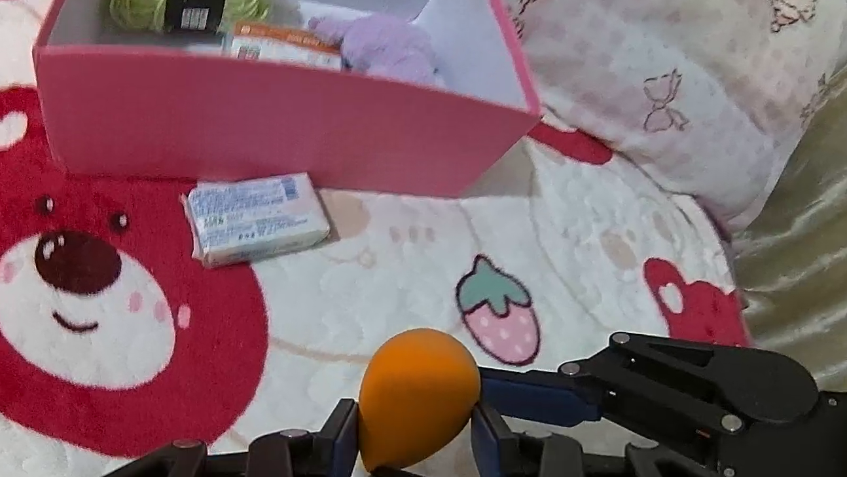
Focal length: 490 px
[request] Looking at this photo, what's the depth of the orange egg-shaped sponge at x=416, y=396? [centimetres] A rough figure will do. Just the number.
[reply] 15
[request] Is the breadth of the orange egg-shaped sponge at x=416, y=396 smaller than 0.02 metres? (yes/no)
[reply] No
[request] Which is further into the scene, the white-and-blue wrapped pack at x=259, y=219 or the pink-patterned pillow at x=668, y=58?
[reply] pink-patterned pillow
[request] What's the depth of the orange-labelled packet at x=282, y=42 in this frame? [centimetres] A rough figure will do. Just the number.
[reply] 30
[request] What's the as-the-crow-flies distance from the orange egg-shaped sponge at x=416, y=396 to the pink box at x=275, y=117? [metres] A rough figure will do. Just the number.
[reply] 0.17
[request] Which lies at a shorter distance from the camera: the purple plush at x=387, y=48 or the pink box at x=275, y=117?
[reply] pink box
